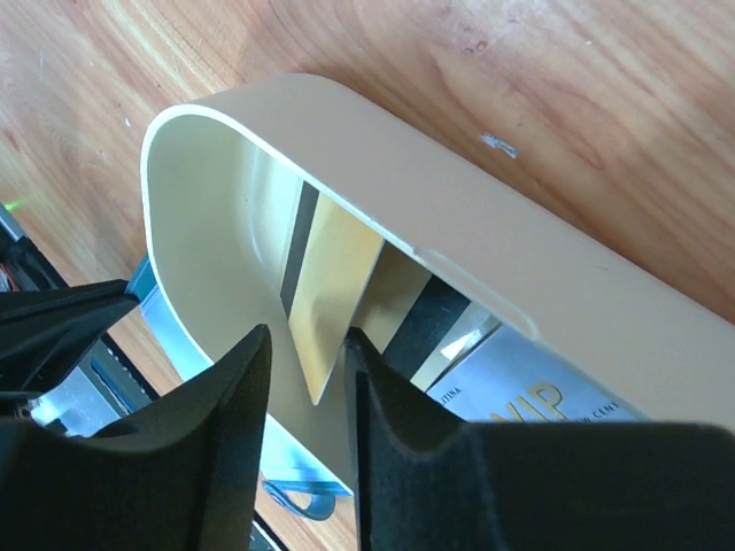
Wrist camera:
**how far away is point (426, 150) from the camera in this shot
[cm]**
about 11.8 cm

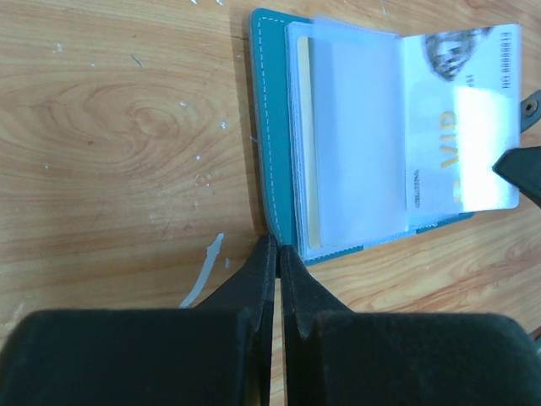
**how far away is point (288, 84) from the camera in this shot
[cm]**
about 14.4 cm

